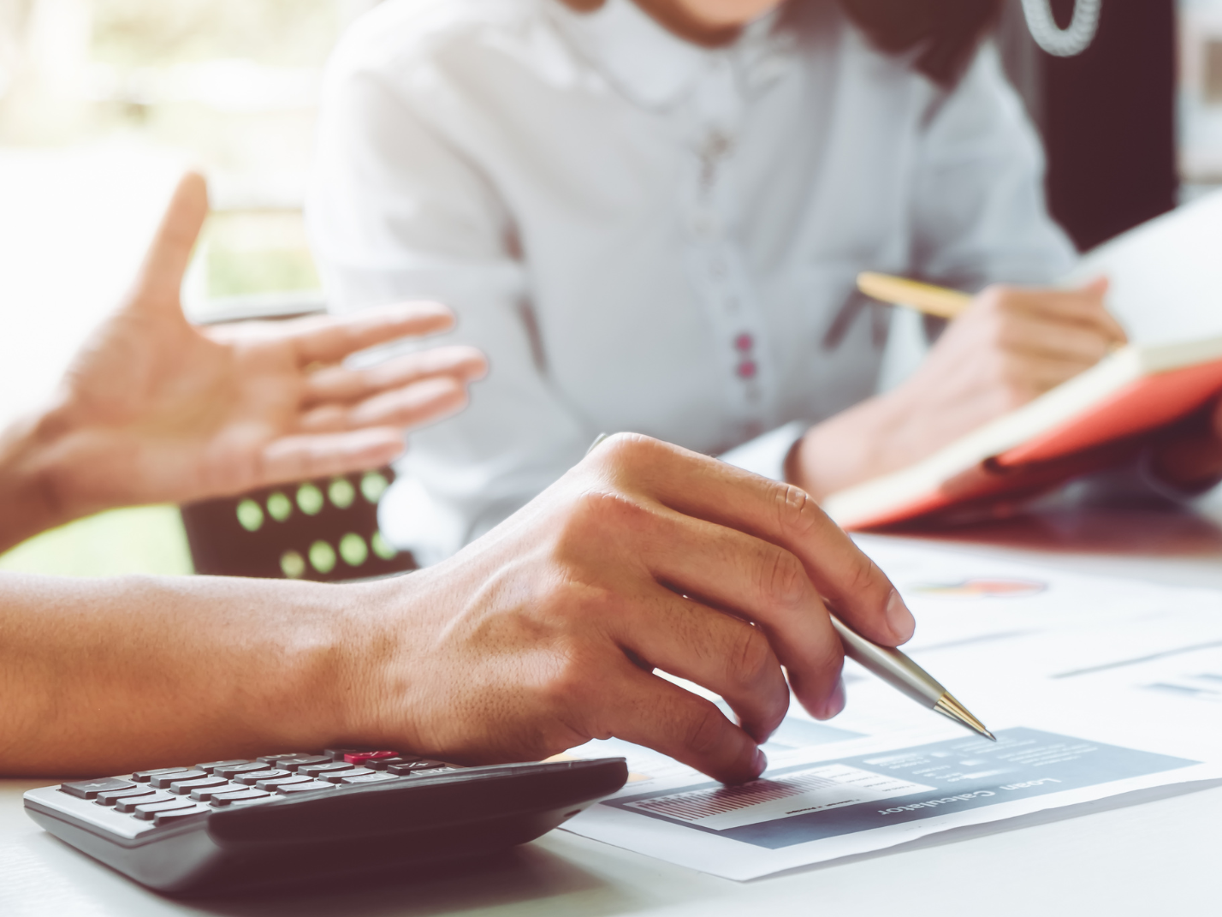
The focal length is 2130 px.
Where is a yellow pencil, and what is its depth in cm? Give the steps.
Location: (914, 294)
Opposite edges: (857, 280), (968, 306)
Apparent size = sqrt((968 - 857)^2 + (306 - 280)^2) = 114 px
Physical size ≈ 5.4 cm
Distance = focal length * physical size / apparent size = 2130 * 5.4 / 114 = 100.9 cm
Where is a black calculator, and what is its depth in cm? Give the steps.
Location: (309, 813)
Opposite edges: (33, 818), (625, 778)
Apparent size = sqrt((625 - 33)^2 + (818 - 778)^2) = 593 px
Physical size ≈ 14.0 cm
Distance = focal length * physical size / apparent size = 2130 * 14.0 / 593 = 50.3 cm
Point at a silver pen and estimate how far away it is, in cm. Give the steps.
Location: (898, 670)
Opposite edges: (589, 446), (996, 739)
Apparent size = sqrt((996 - 589)^2 + (739 - 446)^2) = 501 px
Physical size ≈ 13.1 cm
Distance = focal length * physical size / apparent size = 2130 * 13.1 / 501 = 55.7 cm
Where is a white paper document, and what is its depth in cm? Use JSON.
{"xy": [905, 794], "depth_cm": 55.3}
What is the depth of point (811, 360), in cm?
126.2
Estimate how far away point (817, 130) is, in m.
1.277
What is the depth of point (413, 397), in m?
0.955
